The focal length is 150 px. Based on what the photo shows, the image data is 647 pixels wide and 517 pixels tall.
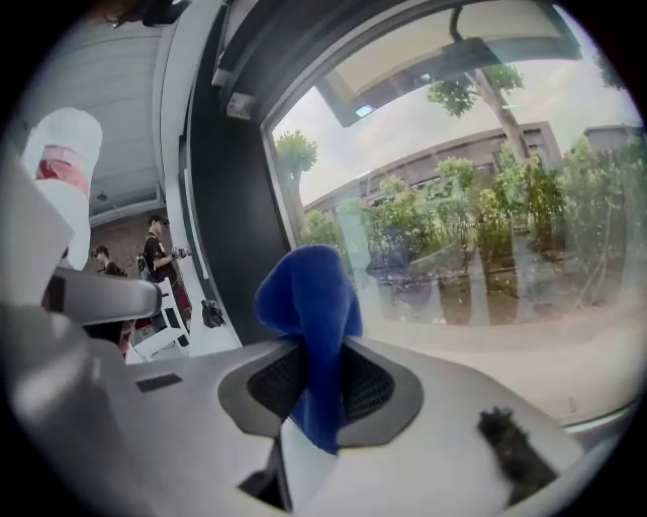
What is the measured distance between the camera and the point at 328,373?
82mm

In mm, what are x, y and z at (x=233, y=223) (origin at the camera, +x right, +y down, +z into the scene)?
(-122, -47, 180)

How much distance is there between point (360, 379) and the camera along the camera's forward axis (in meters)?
0.070

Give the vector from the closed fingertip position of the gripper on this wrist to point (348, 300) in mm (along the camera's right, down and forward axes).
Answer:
(22, -25, -6)

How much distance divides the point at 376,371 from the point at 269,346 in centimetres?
6.1

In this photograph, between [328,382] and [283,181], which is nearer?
[328,382]

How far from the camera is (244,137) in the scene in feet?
0.614

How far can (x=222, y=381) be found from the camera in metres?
0.043

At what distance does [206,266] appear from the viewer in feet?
0.513

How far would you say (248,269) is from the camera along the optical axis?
7.53 inches

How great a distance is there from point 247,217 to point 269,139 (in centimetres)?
15.4

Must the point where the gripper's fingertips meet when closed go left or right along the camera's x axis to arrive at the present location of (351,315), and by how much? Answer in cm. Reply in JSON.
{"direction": "right", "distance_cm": 2.5}

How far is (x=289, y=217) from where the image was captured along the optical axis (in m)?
0.239

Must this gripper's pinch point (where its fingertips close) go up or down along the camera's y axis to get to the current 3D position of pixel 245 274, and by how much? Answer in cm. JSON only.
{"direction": "up", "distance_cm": 3.4}

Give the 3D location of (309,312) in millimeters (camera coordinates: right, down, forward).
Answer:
(-10, 34, 94)

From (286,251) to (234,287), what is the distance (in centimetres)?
9.2

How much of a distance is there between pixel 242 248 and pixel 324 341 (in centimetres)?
16.3

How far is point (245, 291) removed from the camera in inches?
7.30

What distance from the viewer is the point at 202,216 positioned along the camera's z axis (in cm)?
15.2

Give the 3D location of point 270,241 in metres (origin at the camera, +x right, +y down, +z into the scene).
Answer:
(-0.082, -0.026, 0.215)

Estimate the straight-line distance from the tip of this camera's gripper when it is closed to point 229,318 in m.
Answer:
0.131

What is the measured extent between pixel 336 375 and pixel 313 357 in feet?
0.060

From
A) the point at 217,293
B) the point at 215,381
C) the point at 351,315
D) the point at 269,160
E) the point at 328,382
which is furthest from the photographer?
the point at 269,160

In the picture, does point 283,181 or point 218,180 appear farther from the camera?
point 283,181

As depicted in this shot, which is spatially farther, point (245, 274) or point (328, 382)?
point (245, 274)

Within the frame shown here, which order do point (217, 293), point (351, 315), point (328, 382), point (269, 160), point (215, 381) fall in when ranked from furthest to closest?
point (269, 160) → point (217, 293) → point (351, 315) → point (328, 382) → point (215, 381)

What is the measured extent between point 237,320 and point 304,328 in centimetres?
13.4
